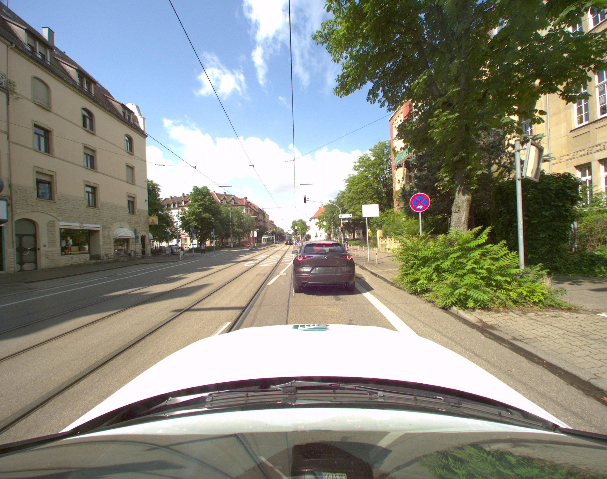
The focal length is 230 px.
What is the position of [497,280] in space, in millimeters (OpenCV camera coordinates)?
(4129, 908, 4940)

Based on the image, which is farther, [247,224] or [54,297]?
[247,224]

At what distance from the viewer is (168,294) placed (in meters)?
6.89

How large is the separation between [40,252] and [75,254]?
275 cm

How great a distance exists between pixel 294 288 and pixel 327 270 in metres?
1.00

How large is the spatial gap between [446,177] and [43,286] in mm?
17525

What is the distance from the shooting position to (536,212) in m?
6.84

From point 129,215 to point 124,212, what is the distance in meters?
0.74

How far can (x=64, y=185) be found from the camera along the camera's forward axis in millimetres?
18272

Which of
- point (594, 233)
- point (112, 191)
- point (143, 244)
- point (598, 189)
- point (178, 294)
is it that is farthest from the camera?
point (143, 244)

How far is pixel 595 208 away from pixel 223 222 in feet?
178

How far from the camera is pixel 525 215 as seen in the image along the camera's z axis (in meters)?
7.07

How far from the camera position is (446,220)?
640 inches

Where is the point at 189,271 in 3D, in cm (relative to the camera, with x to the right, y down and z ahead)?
(-685, 191, 1319)

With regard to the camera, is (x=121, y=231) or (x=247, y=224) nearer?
(x=121, y=231)

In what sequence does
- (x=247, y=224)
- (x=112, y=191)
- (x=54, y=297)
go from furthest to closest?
1. (x=247, y=224)
2. (x=112, y=191)
3. (x=54, y=297)

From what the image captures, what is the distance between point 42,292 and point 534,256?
18.7 m

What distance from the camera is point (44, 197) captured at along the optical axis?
17.2 m

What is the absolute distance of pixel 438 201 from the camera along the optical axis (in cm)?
1008

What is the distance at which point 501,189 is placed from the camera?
7737mm

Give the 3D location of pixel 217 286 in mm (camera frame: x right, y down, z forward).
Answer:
(-3133, 1666, 7887)

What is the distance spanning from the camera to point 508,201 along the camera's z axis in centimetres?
750

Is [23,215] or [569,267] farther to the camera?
[23,215]
